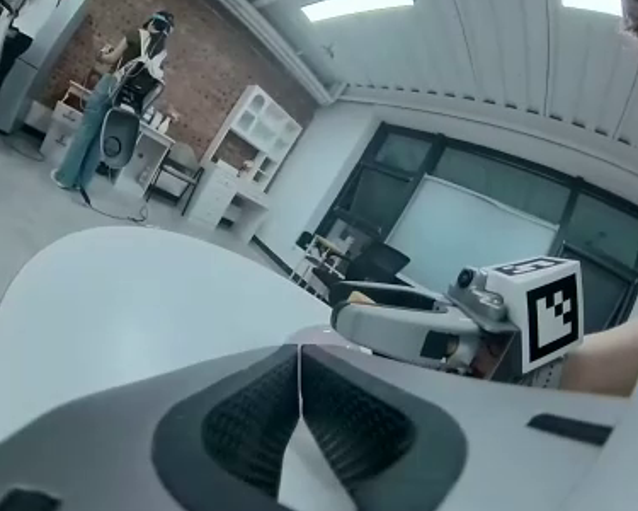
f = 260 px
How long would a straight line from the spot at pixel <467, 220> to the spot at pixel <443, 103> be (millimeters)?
approx. 1472 millimeters
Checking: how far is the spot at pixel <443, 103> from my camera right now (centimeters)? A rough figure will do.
approx. 269 centimeters
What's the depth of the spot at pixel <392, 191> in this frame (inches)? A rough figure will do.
approx. 134 inches
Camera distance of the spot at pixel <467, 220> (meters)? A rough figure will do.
approx. 2.77 meters
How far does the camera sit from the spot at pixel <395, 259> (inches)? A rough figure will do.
approx. 97 inches
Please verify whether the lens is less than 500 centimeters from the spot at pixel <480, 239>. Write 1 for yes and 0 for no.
1
